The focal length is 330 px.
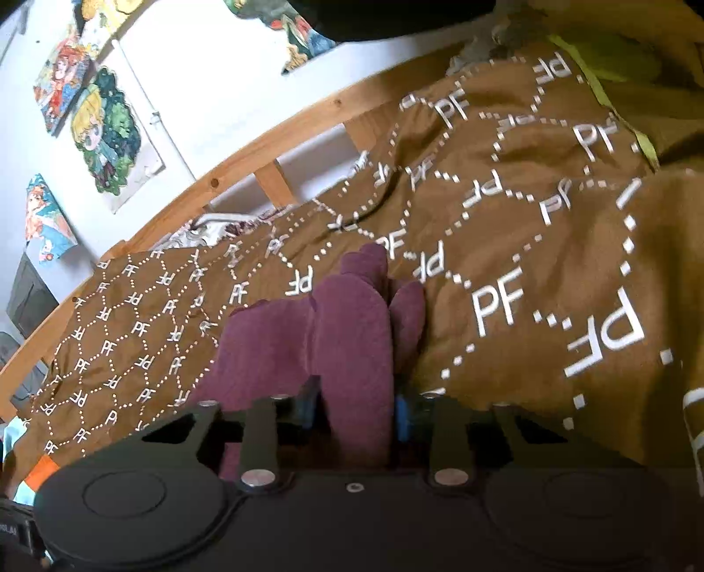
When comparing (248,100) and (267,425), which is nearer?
(267,425)

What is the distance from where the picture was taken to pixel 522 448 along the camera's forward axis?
6.2 cm

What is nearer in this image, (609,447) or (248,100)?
(609,447)

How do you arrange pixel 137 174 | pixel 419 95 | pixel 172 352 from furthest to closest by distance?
pixel 137 174 > pixel 172 352 > pixel 419 95

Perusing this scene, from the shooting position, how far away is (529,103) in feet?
0.650

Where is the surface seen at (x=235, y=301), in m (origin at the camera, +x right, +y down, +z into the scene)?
(-0.143, -0.003, 0.371)

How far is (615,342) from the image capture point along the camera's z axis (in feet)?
0.272

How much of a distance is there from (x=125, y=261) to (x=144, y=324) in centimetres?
18.0

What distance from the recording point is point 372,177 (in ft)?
1.042

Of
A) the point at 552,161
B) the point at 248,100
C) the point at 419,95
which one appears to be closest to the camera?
the point at 552,161

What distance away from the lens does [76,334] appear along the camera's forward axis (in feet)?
1.453

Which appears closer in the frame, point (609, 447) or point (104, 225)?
point (609, 447)

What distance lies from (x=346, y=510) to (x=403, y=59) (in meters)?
0.606

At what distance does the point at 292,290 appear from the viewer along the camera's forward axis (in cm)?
32.9

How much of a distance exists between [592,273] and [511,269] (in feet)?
0.176

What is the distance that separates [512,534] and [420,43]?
619 millimetres

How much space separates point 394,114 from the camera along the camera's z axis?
0.456 meters

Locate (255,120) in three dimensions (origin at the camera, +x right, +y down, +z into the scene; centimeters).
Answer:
(-19.3, -35.3, 54.1)

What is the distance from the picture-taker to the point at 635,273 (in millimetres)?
86

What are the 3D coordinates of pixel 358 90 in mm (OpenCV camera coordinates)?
(4, -335, 439)

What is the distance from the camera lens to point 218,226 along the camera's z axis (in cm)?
58.5

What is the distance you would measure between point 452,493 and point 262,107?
65.4 centimetres

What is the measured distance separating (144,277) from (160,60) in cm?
47.5
